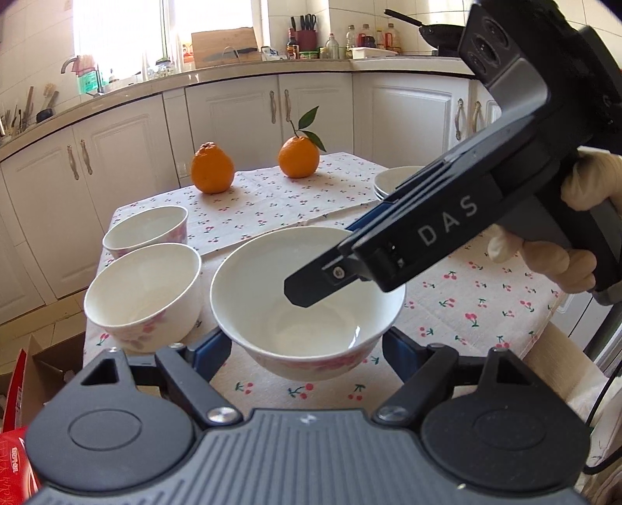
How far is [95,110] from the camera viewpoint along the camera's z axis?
0.707 metres

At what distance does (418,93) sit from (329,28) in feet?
2.505

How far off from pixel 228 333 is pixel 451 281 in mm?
233

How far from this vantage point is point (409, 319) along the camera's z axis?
231 mm

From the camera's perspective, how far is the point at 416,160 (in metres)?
1.040

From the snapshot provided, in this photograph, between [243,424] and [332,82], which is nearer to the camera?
[243,424]

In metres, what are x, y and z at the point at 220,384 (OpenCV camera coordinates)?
(-0.064, 0.090, 0.191)

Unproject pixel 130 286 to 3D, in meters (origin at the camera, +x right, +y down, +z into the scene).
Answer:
(-0.168, 0.024, 0.238)

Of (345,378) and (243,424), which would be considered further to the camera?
(345,378)

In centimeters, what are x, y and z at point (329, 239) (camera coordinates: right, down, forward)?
(1.4, -1.4, 19.1)

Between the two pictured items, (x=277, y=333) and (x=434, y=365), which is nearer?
(x=434, y=365)

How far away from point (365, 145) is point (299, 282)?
1.330 m

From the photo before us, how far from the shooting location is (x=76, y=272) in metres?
0.968

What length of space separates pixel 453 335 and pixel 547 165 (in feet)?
0.584

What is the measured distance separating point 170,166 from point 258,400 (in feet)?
3.520

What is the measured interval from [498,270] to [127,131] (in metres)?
1.163

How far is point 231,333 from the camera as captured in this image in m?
0.131

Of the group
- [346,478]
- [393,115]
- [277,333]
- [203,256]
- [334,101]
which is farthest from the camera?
[334,101]

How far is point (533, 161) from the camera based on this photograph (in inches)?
2.62

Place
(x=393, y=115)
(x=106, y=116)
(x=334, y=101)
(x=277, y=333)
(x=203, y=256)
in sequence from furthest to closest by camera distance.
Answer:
1. (x=334, y=101)
2. (x=393, y=115)
3. (x=106, y=116)
4. (x=203, y=256)
5. (x=277, y=333)

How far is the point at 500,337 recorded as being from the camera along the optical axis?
7.86 inches

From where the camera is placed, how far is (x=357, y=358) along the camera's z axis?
0.417 ft

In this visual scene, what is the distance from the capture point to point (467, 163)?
0.076 meters
